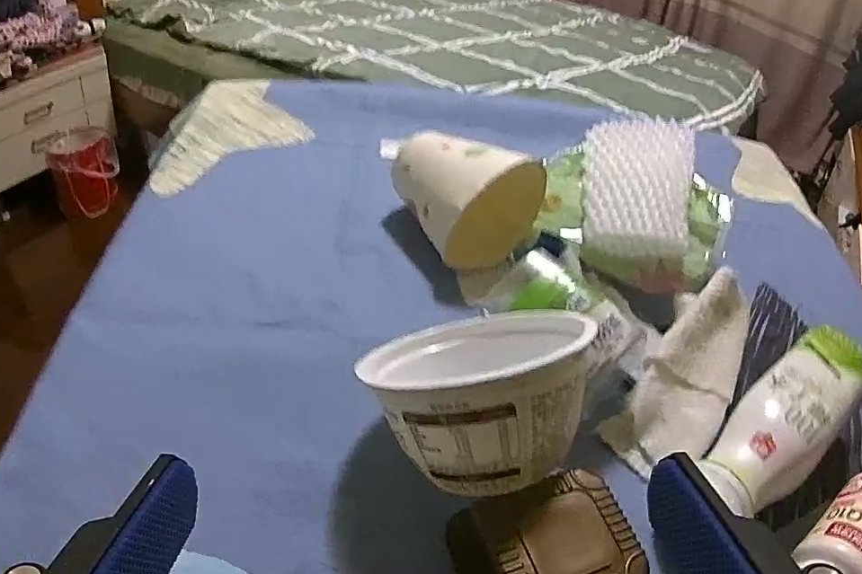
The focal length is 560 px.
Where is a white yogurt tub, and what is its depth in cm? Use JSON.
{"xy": [482, 401], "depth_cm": 17.9}
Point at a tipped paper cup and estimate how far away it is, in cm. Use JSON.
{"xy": [465, 194], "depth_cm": 31.3}
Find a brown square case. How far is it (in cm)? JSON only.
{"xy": [550, 569], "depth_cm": 17.6}
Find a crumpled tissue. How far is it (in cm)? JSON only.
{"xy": [684, 384], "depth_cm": 25.5}
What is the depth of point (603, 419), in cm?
26.2
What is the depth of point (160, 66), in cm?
143.8
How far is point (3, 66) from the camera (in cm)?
129.0
